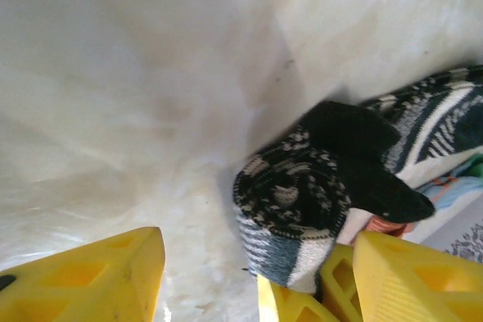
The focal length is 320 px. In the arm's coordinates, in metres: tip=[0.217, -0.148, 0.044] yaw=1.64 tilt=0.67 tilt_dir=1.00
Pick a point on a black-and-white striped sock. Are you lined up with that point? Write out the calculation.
Black-and-white striped sock: at (286, 203)
Where the gripper would land if it went straight down: (207, 165)
Gap right in the picture ≈ 0.017 m
Gap up in the picture ≈ -0.008 m
Picture right, in the arm's axes = (cos(yaw), sin(yaw)) = (cos(1.64), sin(1.64)) = (-0.069, 0.998)
Picture up, in the arm's axes = (-sin(yaw), cos(yaw)) = (-0.998, -0.069)
Move = gap right * picture right + gap up * picture up = 0.017 * (-0.069, 0.998) + (-0.008) * (-0.998, -0.069) = (0.007, 0.018) m
New position = tip + move = (0.217, -0.148) + (0.007, 0.018) = (0.224, -0.130) m
Distance to move = sqrt(0.007^2 + 0.018^2) = 0.019 m
Lined up (within 0.02 m)? 0.019 < 0.02, so yes
